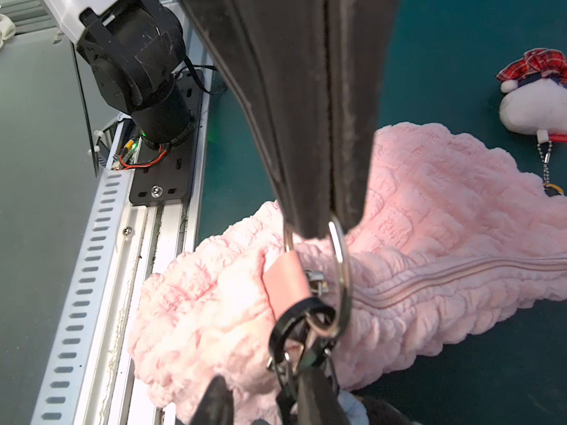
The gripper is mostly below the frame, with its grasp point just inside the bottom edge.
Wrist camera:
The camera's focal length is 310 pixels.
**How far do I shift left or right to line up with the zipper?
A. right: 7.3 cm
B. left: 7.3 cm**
A

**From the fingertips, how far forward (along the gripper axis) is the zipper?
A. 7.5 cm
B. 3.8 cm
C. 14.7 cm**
A

